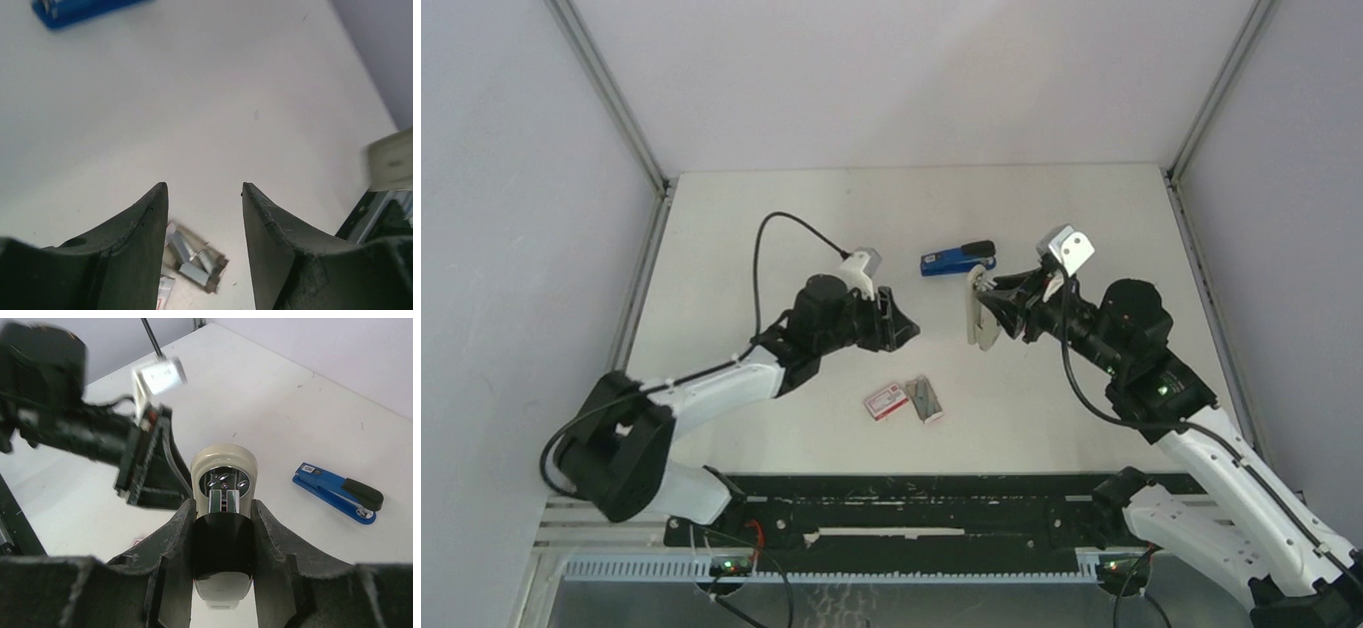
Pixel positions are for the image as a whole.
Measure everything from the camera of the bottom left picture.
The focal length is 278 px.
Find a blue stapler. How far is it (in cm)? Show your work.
Location: (338, 491)
Endpoints: (295, 472), (377, 510)
Apparent size = sqrt((377 - 295)^2 + (510 - 472)^2) = 90 px
True size ≈ 14.4 cm
Distance = focal length * true size / apparent size = 278 * 14.4 / 90 = 44.5 cm
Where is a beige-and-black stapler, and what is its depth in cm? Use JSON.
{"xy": [223, 479], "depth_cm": 14.4}
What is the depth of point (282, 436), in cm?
58.3
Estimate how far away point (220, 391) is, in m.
0.677
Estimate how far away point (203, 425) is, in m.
0.610
